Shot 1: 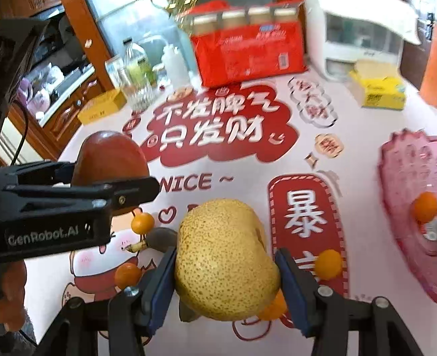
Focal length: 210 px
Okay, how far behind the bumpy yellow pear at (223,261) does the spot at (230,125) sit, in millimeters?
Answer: 309
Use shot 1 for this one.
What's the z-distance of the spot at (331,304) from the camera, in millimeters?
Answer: 60
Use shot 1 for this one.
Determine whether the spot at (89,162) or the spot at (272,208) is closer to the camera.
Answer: spot at (89,162)
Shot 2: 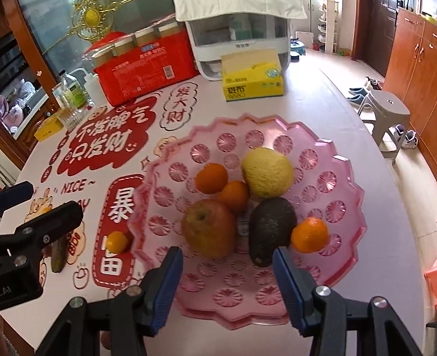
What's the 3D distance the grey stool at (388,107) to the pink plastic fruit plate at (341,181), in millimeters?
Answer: 1109
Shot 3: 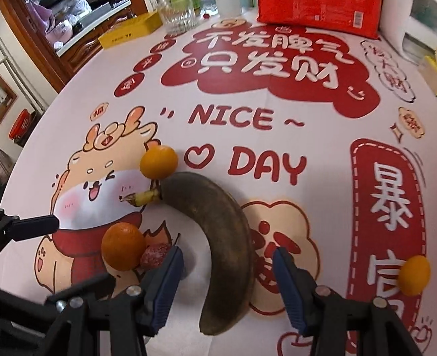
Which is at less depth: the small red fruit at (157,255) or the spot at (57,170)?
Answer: small red fruit at (157,255)
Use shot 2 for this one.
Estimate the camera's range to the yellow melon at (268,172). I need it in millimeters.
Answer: 224
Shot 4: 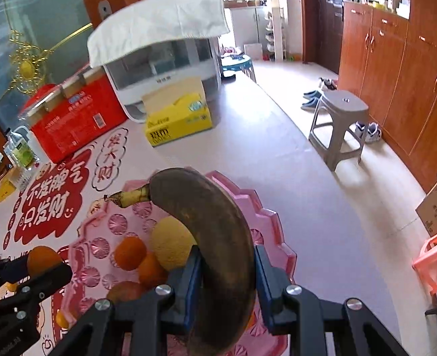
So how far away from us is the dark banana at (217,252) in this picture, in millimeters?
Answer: 98
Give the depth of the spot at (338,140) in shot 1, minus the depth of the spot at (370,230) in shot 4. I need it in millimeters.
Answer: -558
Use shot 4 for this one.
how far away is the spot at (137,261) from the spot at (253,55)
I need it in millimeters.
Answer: 3212
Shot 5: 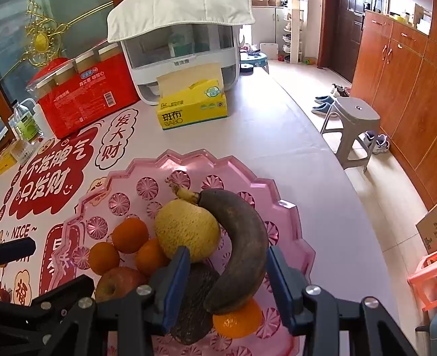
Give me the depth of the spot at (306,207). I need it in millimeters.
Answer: 255
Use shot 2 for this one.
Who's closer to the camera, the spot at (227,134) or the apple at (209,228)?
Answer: apple at (209,228)
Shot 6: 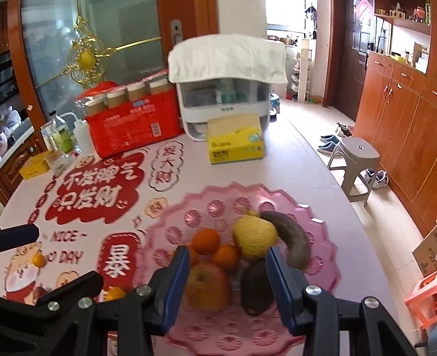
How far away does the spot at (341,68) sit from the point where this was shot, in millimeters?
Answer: 2339
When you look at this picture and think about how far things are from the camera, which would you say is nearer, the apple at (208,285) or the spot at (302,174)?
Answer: apple at (208,285)
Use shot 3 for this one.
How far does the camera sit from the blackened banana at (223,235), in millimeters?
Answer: 131
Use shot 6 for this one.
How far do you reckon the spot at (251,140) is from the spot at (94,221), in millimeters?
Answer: 419
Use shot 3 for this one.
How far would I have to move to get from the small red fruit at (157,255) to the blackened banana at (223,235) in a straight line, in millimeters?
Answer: 50
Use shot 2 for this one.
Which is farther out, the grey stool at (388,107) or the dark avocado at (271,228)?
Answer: grey stool
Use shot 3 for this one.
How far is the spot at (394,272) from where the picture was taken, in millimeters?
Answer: 113
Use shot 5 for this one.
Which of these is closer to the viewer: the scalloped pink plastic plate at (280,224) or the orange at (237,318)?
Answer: orange
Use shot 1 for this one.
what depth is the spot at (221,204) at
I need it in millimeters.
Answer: 112
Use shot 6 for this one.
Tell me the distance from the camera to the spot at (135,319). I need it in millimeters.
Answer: 58
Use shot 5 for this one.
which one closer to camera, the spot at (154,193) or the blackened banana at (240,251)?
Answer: blackened banana at (240,251)
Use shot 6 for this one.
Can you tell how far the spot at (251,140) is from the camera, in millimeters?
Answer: 486
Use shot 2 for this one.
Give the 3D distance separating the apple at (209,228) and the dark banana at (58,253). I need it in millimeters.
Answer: 307
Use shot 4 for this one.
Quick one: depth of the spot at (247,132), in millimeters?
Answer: 396
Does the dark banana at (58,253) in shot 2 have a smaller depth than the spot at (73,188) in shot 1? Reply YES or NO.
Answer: NO
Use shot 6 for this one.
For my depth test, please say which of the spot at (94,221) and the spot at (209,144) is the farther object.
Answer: spot at (209,144)
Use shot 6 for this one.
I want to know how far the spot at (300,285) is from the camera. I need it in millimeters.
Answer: 77
